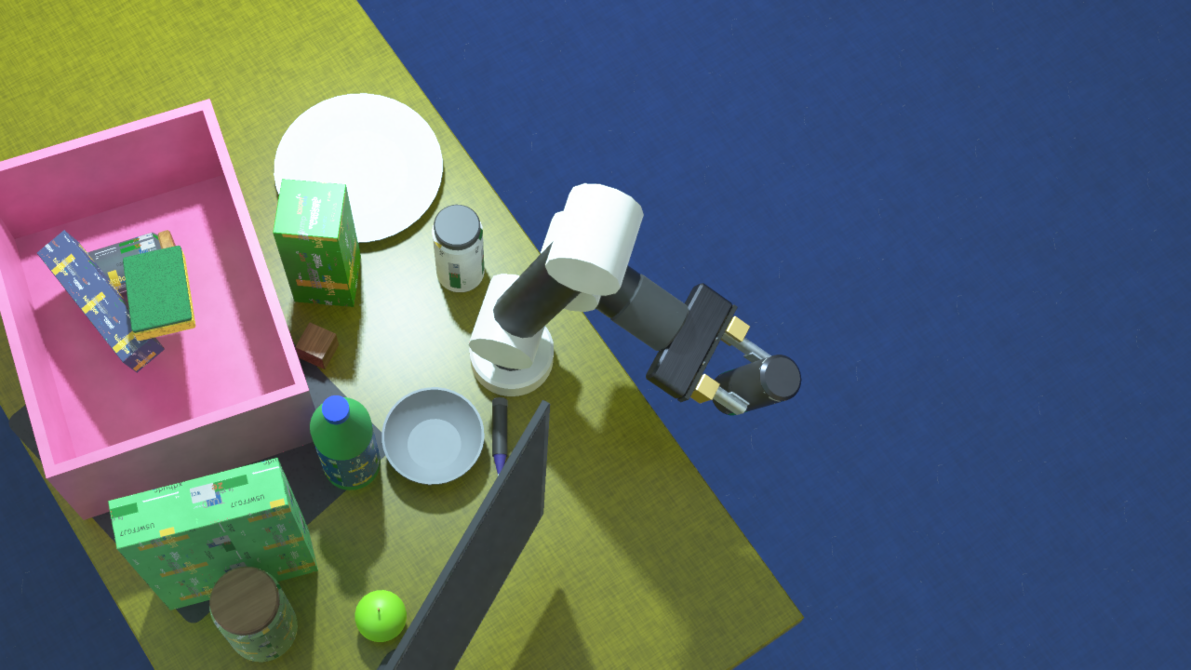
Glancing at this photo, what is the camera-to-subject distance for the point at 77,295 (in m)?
1.963

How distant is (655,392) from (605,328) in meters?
0.140

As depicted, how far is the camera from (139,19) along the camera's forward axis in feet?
7.352

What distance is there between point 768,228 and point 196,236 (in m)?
1.089

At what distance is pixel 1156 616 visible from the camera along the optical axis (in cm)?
262.3

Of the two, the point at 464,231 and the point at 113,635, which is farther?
the point at 113,635

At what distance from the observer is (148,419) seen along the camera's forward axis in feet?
6.648

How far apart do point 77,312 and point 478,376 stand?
20.13 inches

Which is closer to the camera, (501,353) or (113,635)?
(501,353)

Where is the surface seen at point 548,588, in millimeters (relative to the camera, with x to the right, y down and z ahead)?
(-56, 302, 1973)

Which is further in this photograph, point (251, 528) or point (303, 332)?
point (303, 332)

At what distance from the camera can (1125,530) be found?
2674mm

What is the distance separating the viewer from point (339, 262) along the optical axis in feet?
6.472

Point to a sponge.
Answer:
[158,293]

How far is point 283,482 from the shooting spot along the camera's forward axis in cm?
171.8

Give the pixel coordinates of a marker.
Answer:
[500,432]

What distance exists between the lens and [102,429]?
2.019 meters

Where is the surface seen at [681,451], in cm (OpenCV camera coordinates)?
(10.6, 14.4, 204.5)

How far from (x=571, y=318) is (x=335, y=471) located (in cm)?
36.7
